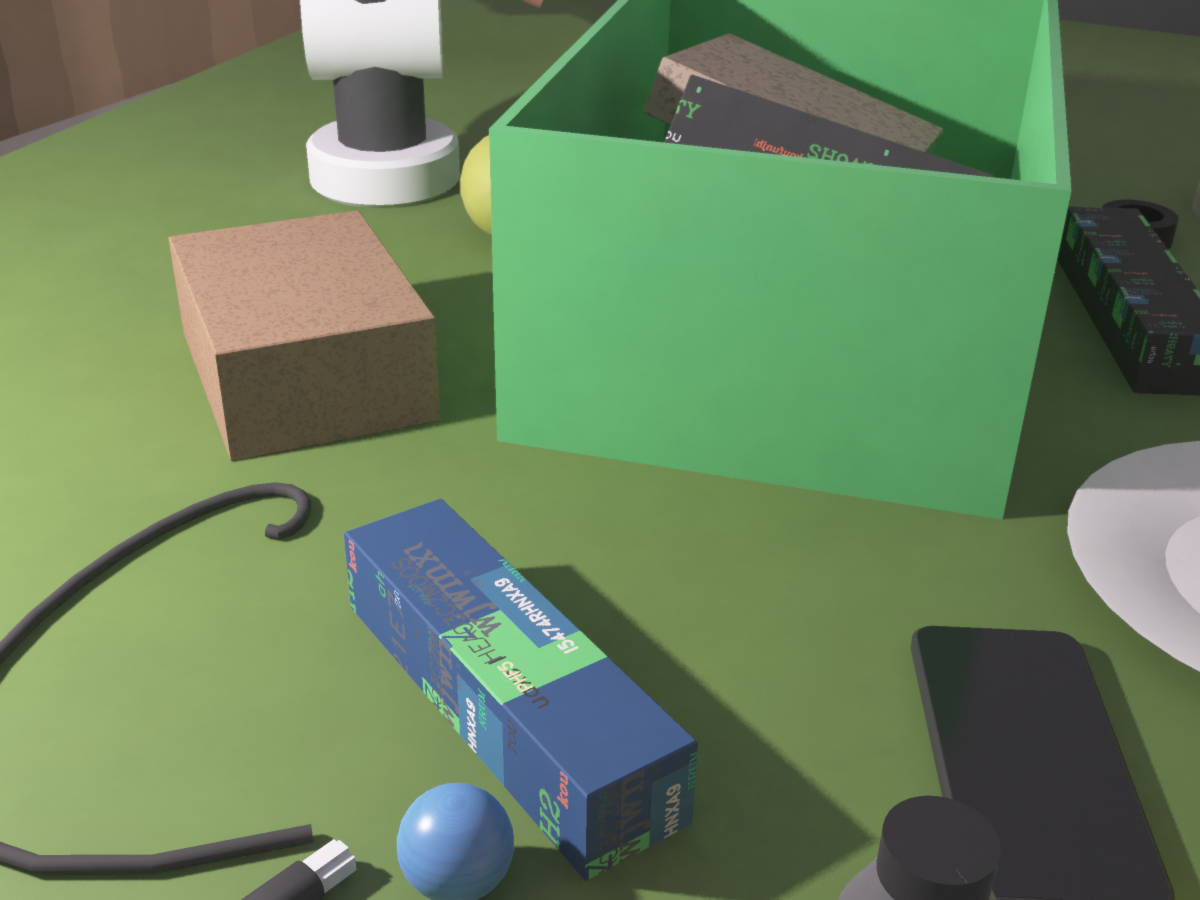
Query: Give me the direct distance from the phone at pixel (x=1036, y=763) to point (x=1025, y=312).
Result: 20.5 cm.
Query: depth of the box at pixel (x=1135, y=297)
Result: 80.4 cm.
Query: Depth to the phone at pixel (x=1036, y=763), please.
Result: 52.5 cm.
